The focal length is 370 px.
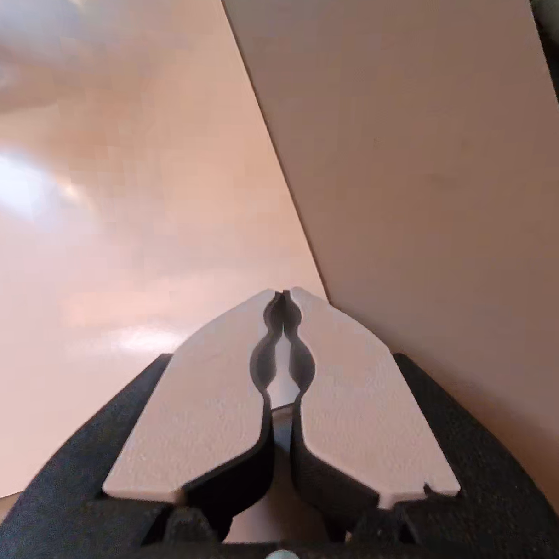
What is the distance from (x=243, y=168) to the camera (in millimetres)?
169

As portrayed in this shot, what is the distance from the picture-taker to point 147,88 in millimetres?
193

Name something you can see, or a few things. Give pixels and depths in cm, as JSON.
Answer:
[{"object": "beige table", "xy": [418, 165], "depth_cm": 15.3}, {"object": "glossy white whiteboard", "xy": [45, 263], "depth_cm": 17.7}]

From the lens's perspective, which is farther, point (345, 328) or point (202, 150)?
point (202, 150)

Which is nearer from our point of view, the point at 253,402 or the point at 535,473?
the point at 253,402

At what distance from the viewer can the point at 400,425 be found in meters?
0.073

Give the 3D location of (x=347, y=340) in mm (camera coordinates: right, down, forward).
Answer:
(19, 17, 99)

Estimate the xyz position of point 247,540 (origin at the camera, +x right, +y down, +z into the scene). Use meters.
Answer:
(-0.012, 0.096, 0.126)

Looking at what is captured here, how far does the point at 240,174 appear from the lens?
0.553ft

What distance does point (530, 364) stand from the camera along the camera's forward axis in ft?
0.407

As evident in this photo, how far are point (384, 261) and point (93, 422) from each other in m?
0.112

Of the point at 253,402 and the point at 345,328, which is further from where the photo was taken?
the point at 345,328

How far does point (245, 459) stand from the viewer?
0.066m

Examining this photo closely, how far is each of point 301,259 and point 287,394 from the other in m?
0.054

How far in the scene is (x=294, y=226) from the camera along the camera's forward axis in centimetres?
15.6

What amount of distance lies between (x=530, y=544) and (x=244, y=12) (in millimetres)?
224

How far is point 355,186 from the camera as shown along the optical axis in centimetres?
15.6

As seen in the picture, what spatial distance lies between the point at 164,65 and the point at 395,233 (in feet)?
0.460
